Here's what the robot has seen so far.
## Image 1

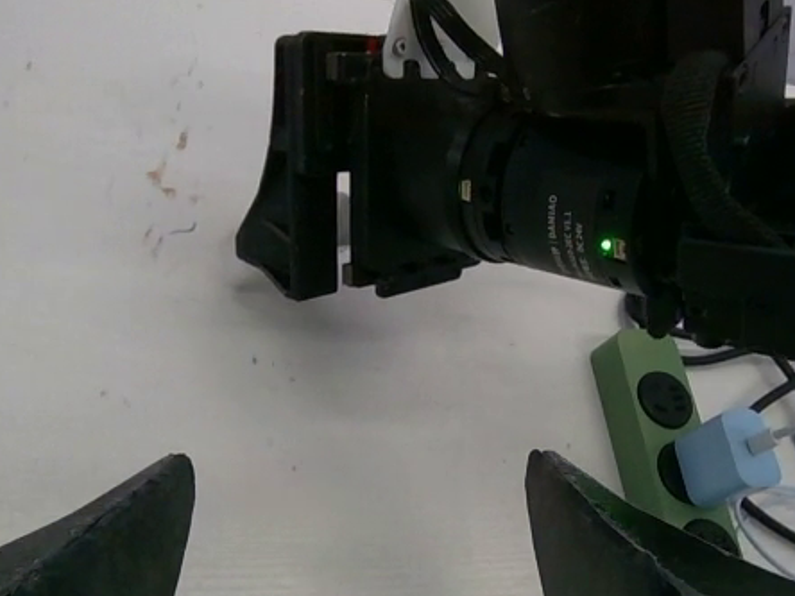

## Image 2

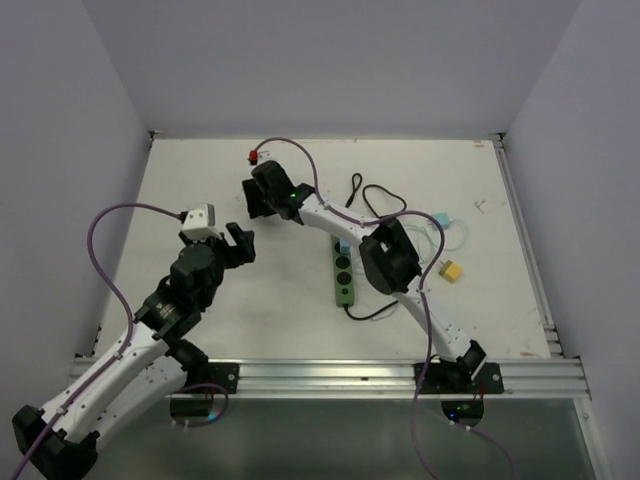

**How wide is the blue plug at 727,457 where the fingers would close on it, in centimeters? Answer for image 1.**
5.4cm.

